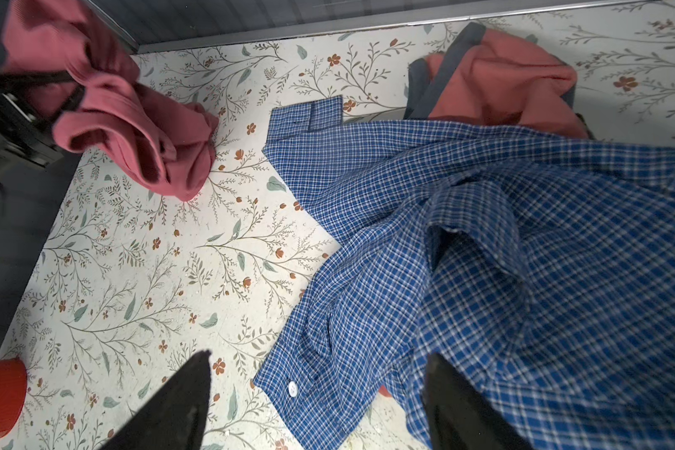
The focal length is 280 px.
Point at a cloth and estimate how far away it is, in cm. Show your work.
Location: (152, 134)
Endpoints: (59, 145), (132, 60)
Apparent size = sqrt((132 - 59)^2 + (145 - 60)^2) = 112 px
True size ≈ 11.7 cm
Depth = focal length * true size / apparent size = 280 * 11.7 / 112 = 29.2 cm
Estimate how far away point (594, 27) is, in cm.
27.4
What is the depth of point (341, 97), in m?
0.36
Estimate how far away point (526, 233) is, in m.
0.17
